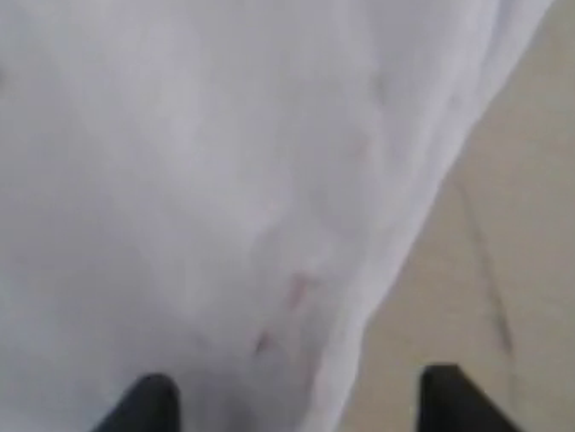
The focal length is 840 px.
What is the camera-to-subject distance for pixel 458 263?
0.142 metres

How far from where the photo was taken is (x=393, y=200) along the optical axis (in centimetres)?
13.8

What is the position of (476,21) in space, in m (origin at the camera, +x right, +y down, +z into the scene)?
(0.029, -0.030, 0.130)

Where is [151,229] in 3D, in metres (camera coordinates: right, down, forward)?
(-0.022, 0.002, 0.138)

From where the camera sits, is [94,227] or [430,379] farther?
[94,227]

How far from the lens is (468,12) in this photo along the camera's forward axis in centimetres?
13.0

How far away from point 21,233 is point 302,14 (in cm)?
5.7

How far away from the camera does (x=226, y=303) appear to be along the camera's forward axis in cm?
14.2

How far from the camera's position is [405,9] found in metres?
0.129

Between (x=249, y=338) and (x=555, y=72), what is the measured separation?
2.62 inches

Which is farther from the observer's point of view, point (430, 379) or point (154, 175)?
point (154, 175)

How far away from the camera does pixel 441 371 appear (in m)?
0.116

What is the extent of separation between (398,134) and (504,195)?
0.021 m

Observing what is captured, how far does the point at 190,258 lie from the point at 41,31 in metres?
0.042

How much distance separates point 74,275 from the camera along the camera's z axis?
0.458ft

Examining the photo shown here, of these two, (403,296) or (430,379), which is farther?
(403,296)

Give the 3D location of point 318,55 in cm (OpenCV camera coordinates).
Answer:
(0.5, -2.5, 13.1)

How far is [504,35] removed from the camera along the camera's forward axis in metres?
0.131

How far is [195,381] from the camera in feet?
0.481

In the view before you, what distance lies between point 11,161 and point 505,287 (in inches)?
3.30

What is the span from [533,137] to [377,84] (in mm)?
27
